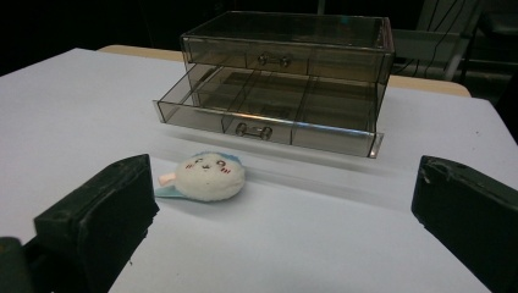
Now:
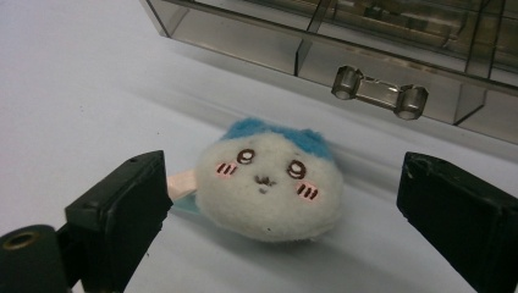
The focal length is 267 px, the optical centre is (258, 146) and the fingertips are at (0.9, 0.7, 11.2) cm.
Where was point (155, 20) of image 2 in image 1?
[160, 114]
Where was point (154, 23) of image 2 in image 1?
[159, 116]
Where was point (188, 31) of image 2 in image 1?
[176, 118]
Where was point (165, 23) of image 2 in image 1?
[165, 116]
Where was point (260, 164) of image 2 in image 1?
[205, 161]
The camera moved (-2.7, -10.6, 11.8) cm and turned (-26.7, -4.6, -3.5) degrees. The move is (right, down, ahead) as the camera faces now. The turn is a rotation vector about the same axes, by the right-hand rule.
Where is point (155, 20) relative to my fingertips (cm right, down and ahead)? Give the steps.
In image 1: (160, 114)
Lens distortion: small
With the camera's turn undone = (160, 114) rotated by (26.7, 4.6, 3.5) degrees = (174, -35)
Shift in y = -35 - 20 = -55 px
Pixels from centre = -35 - 146 = -181 px
Depth = (focal length * move down - pixels from centre * move ahead) / shift = (267 * (-10.6) - (-181) * 11.8) / (-55) = (-2830.2 - (-2135.8)) / (-55) = -694.4 / (-55) = 12.6 cm
Right of the camera = (x - centre x) * depth / focal length = (155 - 258) * 12.6 / 267 = -4.9 cm
Down from the camera = (y - centre y) * depth / focal length = (20 - 146) * 12.6 / 267 = -5.9 cm
From the fingertips = (right, down, depth) - fingertips = (-4.9, -5.9, 12.6) - (0.9, 0.7, 11.2) = (-5.8, -6.6, 1.4) cm
Between the fingers? no
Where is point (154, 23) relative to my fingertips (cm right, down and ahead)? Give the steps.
In image 1: (159, 116)
Lens distortion: small
With the camera's turn undone = (159, 116) rotated by (26.7, 4.6, 3.5) degrees = (174, -32)
Shift in y = -32 - 23 = -55 px
Pixels from centre = -32 - 146 = -178 px
Depth = (focal length * move down - pixels from centre * move ahead) / shift = (267 * (-10.6) - (-178) * 11.8) / (-55) = (-2830.2 - (-2100.4)) / (-55) = -729.8 / (-55) = 13.3 cm
Right of the camera = (x - centre x) * depth / focal length = (154 - 258) * 13.3 / 267 = -5.2 cm
Down from the camera = (y - centre y) * depth / focal length = (23 - 146) * 13.3 / 267 = -6.1 cm
From the fingertips = (right, down, depth) - fingertips = (-5.2, -6.1, 13.3) - (0.9, 0.7, 11.2) = (-6.1, -6.8, 2.1) cm
Between the fingers? no
